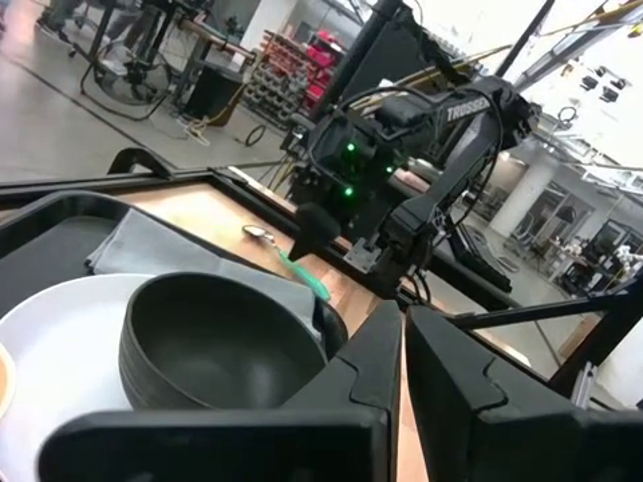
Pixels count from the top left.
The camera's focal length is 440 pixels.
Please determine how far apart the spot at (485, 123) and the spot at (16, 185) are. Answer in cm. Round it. Around 63 centimetres
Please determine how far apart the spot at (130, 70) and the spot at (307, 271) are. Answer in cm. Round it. Around 354 centimetres
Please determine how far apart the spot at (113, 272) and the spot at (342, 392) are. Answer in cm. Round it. Around 43 centimetres
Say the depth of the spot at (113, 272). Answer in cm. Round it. Around 44 centimetres
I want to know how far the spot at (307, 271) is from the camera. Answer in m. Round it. Around 0.69 metres
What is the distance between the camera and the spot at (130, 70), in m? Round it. Around 3.58 metres
